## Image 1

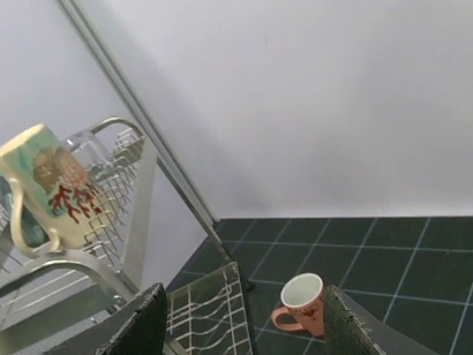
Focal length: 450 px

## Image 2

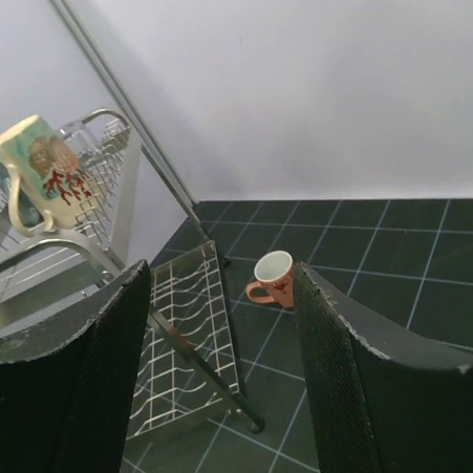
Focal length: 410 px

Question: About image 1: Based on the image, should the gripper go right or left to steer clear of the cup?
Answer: right

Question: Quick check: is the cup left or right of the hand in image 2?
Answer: left

